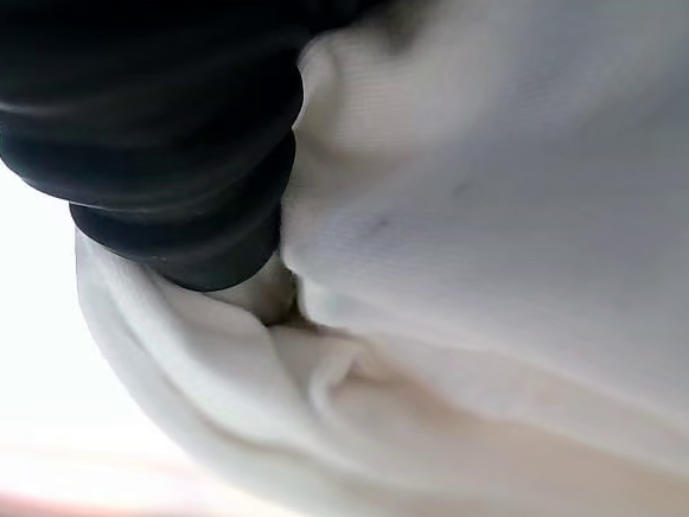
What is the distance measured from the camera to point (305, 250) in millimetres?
70

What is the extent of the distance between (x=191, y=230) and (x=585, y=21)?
76 millimetres

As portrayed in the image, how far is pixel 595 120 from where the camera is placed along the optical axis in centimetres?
7.6

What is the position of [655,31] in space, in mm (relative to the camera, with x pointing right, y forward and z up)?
(53, 69, 39)

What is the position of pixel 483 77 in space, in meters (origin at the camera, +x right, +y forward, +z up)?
(0.024, 0.069, 0.032)

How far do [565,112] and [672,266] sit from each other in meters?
0.04

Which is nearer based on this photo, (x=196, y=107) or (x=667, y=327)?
(x=196, y=107)

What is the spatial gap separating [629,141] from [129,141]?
90 millimetres

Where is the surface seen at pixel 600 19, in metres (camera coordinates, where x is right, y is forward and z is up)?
(0.043, 0.068, 0.040)

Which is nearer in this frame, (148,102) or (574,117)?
(148,102)

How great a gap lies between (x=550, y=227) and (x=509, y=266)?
1.1 cm

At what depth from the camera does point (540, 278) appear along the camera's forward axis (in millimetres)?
80

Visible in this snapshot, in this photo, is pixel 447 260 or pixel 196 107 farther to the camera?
pixel 447 260

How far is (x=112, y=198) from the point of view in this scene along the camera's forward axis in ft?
0.19

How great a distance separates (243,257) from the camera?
7.1cm

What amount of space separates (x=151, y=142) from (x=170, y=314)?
0.118ft

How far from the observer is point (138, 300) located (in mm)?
72

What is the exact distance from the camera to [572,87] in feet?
0.24

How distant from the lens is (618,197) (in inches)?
3.11

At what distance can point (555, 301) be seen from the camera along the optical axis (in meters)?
0.08
